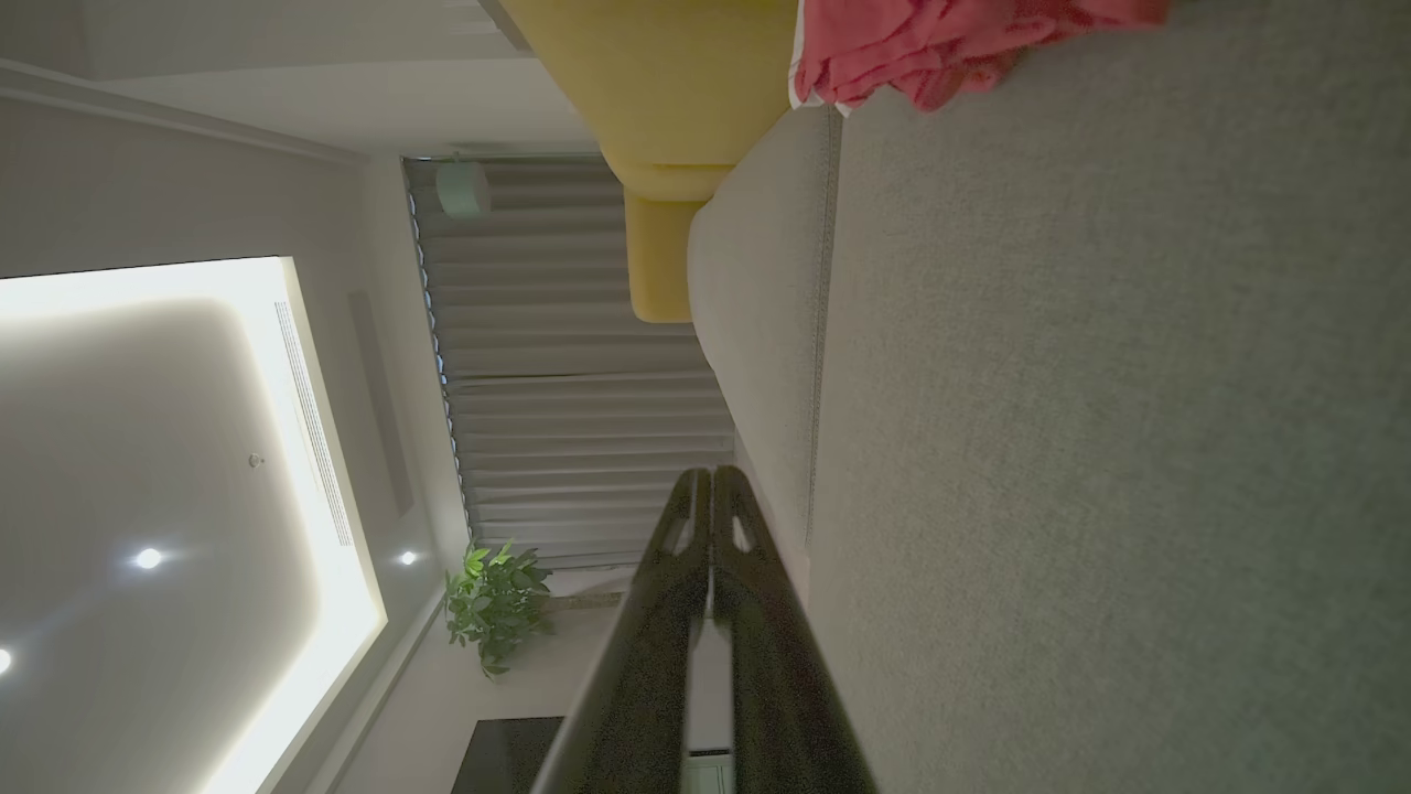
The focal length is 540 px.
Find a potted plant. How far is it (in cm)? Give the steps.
Location: (497, 600)
Edges: (463, 571), (534, 635)
Size in the image = sqrt((534 - 463)^2 + (635 - 571)^2) = 96 px
Actual size: about 62.5 cm
Distance = focal length * actual size / size in the image = 540 * 62.5 / 96 = 351.6 cm
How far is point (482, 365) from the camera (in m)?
3.717
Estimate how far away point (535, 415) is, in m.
3.862
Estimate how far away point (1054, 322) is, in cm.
15.3
